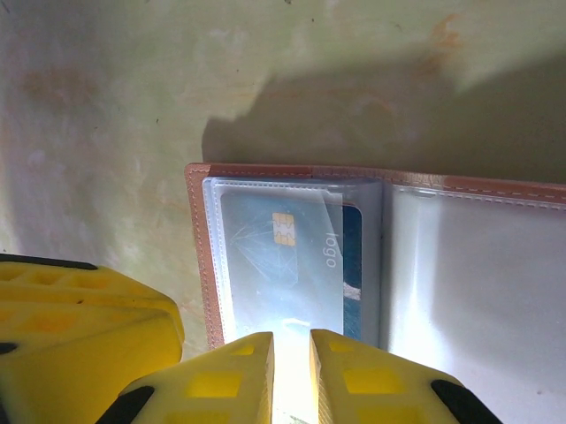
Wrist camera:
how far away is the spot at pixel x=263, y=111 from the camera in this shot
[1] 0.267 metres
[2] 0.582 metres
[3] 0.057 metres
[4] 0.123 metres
[4]
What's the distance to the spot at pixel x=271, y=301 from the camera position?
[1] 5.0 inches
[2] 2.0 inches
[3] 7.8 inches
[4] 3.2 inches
[1]
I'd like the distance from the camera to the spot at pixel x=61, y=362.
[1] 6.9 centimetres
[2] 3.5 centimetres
[1]
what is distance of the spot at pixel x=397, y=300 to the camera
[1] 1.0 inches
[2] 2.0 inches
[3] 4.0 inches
[3]
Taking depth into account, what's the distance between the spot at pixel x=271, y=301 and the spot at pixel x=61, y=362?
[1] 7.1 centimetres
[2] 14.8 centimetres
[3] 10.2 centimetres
[1]
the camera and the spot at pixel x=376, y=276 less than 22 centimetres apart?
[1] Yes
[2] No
[1]
